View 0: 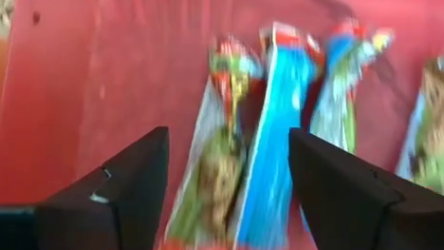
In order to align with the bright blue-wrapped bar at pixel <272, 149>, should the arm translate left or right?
right
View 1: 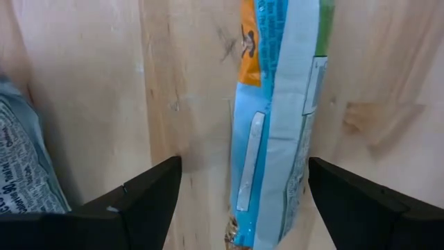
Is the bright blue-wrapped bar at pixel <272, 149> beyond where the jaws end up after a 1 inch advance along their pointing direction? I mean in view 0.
yes
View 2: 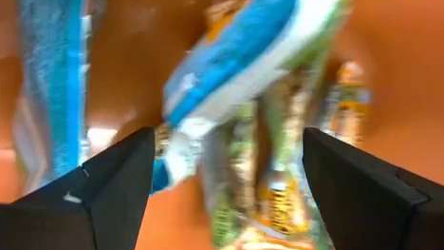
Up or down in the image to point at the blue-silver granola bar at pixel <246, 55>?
up
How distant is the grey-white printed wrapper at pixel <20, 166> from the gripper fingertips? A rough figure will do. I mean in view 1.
4 inches
